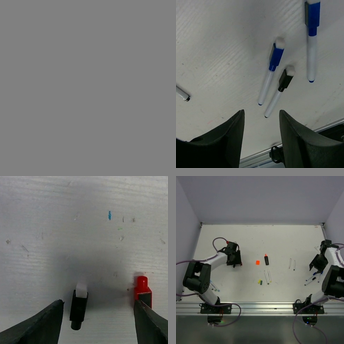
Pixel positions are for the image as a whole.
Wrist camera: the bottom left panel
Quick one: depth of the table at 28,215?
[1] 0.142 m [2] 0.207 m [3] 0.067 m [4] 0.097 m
1
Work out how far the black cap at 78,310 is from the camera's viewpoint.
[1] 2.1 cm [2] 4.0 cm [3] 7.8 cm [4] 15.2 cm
4
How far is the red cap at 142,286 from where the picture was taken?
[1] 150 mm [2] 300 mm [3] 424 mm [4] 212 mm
1
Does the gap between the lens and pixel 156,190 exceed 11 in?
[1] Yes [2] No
2
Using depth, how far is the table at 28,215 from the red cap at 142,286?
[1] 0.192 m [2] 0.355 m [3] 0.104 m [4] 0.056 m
3
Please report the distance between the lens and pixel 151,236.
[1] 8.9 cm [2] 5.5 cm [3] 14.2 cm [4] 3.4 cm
3
